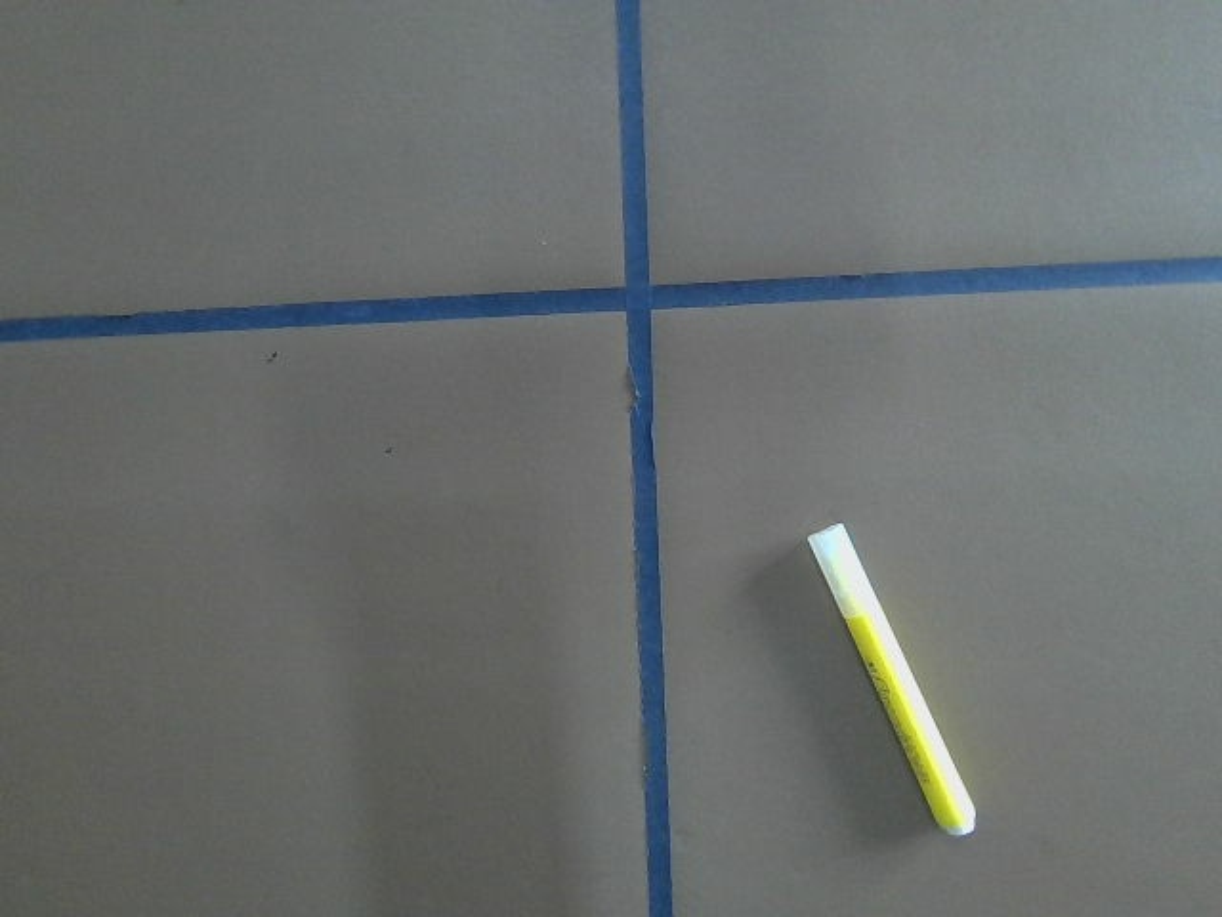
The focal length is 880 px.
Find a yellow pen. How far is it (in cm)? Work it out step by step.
Position in the image: (888, 677)
Opposite edges: (825, 530), (963, 834)
Size in the image = sqrt((963 - 825)**2 + (834 - 530)**2) = 334 px
True size ~ 13.4 cm
Distance from the camera = focal length * true size / size in the image = 880 * 13.4 / 334 = 35.3 cm
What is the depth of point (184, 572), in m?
0.384
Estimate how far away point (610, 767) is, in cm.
37.4
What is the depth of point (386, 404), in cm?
38.0
